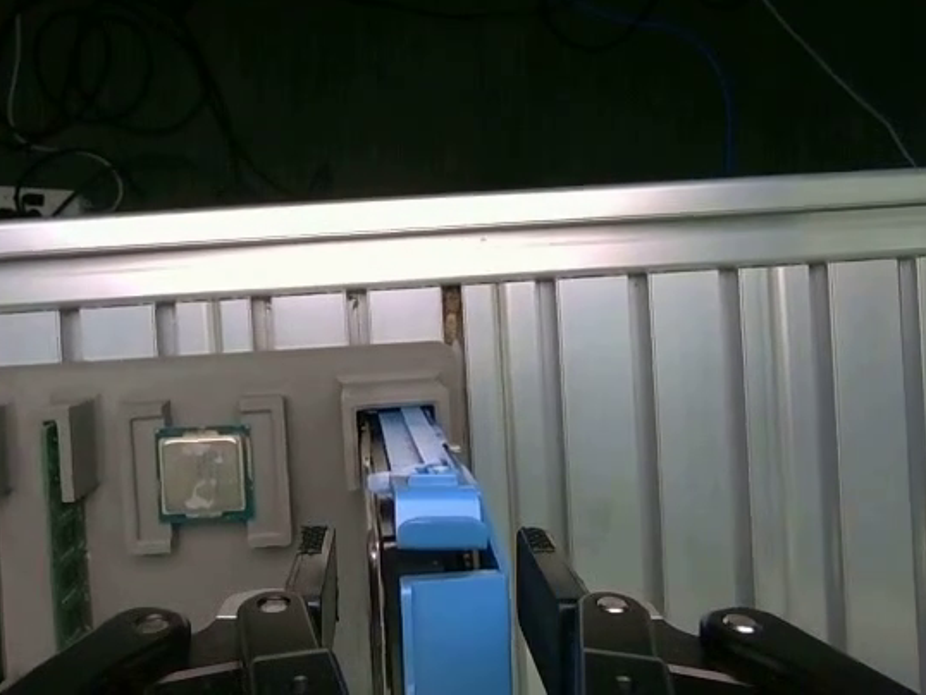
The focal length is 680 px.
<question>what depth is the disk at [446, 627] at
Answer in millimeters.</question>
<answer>Approx. 127 millimeters.</answer>
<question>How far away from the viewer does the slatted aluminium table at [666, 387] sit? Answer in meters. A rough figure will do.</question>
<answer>Approx. 0.29 meters.</answer>
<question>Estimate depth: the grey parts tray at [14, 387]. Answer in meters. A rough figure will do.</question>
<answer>Approx. 0.27 meters.</answer>
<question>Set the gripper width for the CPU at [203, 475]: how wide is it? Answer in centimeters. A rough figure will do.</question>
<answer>Approx. 4 centimeters.</answer>
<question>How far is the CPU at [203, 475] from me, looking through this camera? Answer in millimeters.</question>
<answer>Approx. 262 millimeters.</answer>
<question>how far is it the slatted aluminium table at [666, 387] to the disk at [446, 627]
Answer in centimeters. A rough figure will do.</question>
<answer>Approx. 20 centimeters.</answer>
